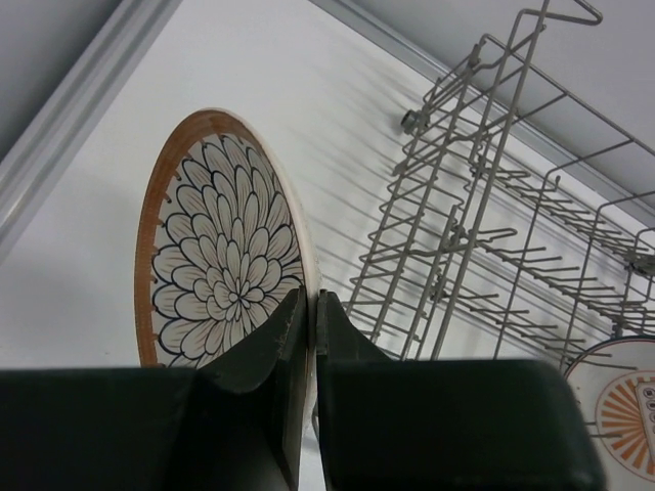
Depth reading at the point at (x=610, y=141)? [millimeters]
637 millimeters.

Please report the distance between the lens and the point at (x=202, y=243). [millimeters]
236 millimeters.

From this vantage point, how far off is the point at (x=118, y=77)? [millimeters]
456 millimeters.

